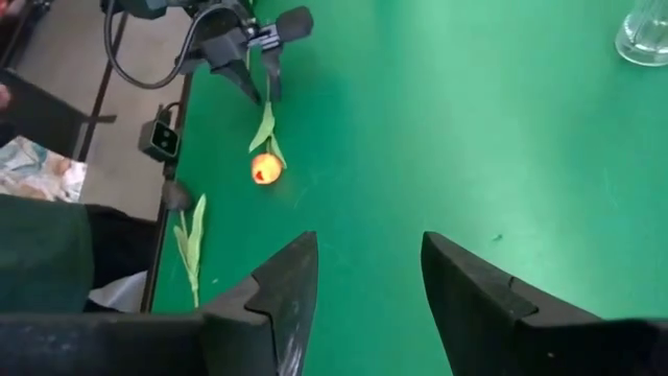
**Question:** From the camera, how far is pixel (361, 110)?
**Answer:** 0.444m

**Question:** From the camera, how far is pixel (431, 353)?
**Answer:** 0.311m

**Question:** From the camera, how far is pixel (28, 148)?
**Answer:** 1.582m

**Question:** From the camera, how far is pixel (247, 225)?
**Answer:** 0.429m

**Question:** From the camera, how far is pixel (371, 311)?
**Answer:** 0.342m

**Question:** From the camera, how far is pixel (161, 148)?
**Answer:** 0.477m

